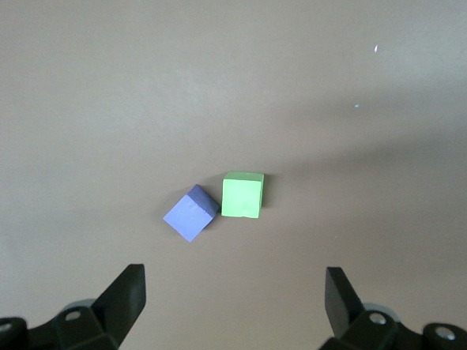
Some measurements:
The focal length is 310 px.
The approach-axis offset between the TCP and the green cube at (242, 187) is 31.5 cm.
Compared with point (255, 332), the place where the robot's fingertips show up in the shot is higher.
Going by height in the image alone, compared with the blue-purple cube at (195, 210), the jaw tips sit lower.
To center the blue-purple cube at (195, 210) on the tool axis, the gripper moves 8.6 cm left and 3.6 cm down.
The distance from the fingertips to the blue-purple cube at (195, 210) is 33.8 cm.
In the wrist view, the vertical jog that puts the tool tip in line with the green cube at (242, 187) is 0.2 cm up.
